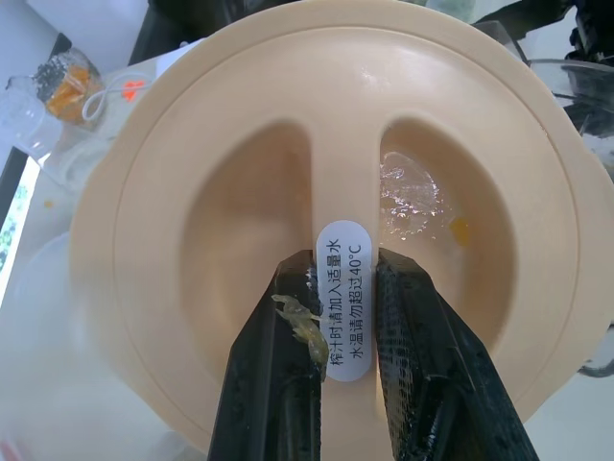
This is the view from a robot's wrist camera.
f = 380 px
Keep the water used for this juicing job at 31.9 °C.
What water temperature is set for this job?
31.9 °C
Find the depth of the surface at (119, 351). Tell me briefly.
0.101 metres or so.
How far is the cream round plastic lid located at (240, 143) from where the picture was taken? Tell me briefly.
Somewhere near 0.095 metres.
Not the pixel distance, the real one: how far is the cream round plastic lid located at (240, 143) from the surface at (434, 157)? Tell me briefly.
0.053 metres or so.
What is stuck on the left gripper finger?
A bit of yellowish-green pulp
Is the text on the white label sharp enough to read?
Yes, the label is in focus and its dark printed characters are readable.
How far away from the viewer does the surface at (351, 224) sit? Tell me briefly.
0.088 metres, roughly.
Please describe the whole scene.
A gripper with two black fingers reaches over a round, cream plastic piece with two deep recesses and a raised bar between them. The bar carries a white label with Chinese text, and the right recess holds some clear wet residue and a small orange bit. Around it is a cluttered light surface with clear containers, one of them with something orange inside.
